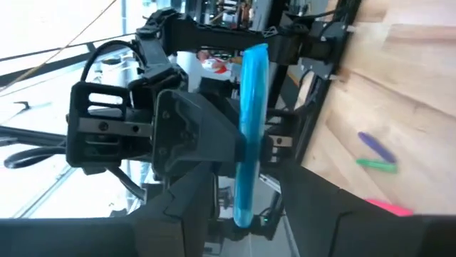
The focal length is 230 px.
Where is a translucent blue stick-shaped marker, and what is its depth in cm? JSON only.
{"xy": [255, 61], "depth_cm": 10.0}
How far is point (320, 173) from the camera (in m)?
0.546
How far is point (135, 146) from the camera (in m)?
0.180
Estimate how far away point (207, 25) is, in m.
0.501
